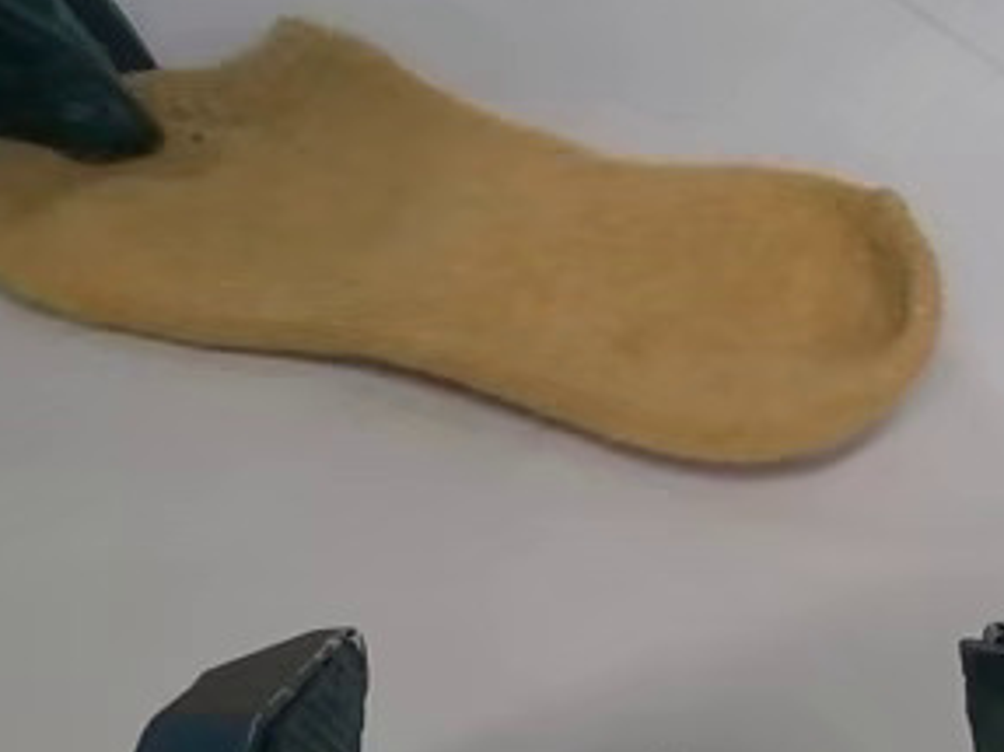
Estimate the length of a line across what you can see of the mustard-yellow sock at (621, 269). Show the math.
Real span ≈ 14.7 cm
Edges: (145, 160), (932, 341)
Apparent span = √((932 - 145)² + (341 - 160)²) = 808 px
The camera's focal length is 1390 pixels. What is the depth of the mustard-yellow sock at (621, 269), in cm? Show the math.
Depth = focal length · real span / apparent span = 1390 · 14.7 / 808 = 25.3 cm
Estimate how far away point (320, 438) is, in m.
0.21
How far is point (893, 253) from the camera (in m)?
0.26
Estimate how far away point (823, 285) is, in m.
0.26
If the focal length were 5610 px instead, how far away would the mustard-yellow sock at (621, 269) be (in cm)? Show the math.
Depth = focal length · real span / apparent span = 5610 · 14.7 / 808 = 102.1 cm
